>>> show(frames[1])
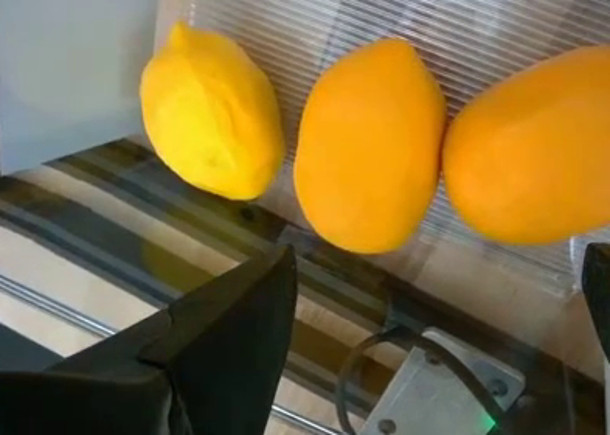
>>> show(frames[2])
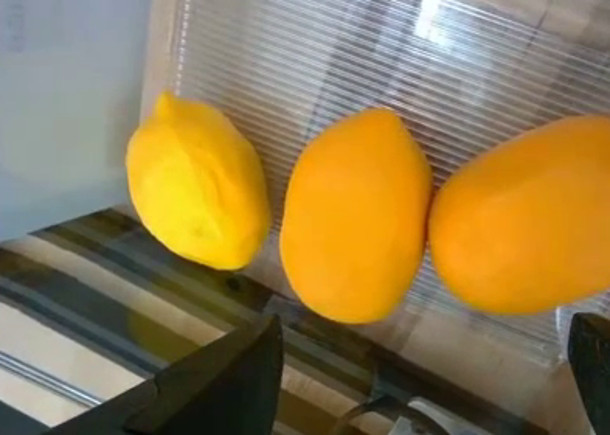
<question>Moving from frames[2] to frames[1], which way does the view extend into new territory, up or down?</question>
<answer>Down.</answer>
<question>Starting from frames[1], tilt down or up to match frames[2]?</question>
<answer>Up.</answer>
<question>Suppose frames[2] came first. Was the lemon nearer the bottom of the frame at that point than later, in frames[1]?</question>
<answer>Yes.</answer>
